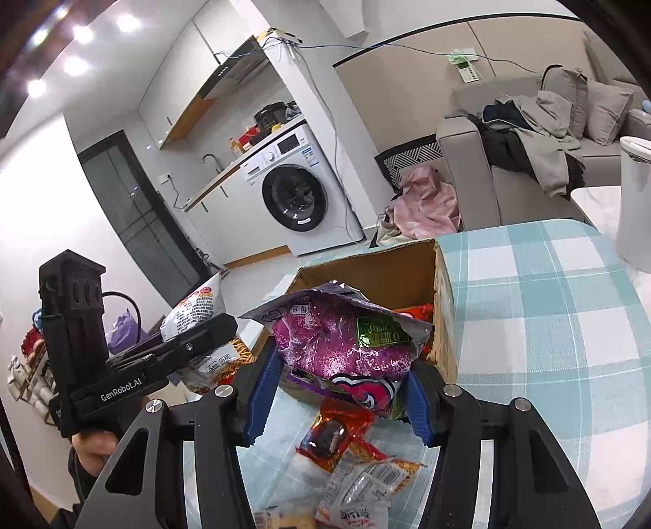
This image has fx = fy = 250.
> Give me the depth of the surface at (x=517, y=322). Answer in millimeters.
256 millimeters.
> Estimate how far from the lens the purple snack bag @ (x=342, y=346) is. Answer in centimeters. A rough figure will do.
11 centimeters.
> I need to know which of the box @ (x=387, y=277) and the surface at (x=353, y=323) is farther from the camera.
The box @ (x=387, y=277).
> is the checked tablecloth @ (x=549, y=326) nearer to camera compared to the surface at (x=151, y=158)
Yep.
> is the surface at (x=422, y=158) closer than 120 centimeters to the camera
Nope.
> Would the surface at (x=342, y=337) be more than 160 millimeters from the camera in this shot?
Nope.
